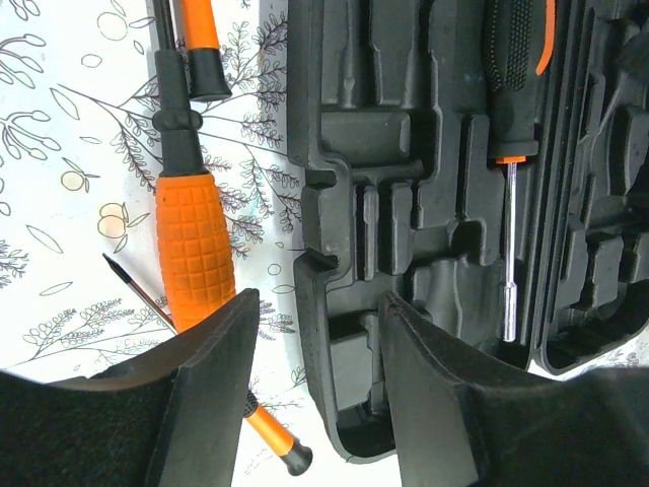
Suppose the picture is spun 180°: on which side of the thick black-and-orange rubber-handled screwdriver at (519,25) does the slim screwdriver at (296,456) land, right or left? -> right
Reading the picture downward from its upper edge, which comes last, the slim screwdriver at (296,456) or the thick black-and-orange rubber-handled screwdriver at (519,25)? -> the slim screwdriver
If the photo were rotated 180 degrees, would the slim screwdriver at (296,456) be to the left or right of the thick black-and-orange rubber-handled screwdriver at (519,25)? -> right
With y measured downward from the top of the image, whose center has the lower y number, the slim screwdriver at (296,456) or the thick black-and-orange rubber-handled screwdriver at (519,25)? -> the thick black-and-orange rubber-handled screwdriver
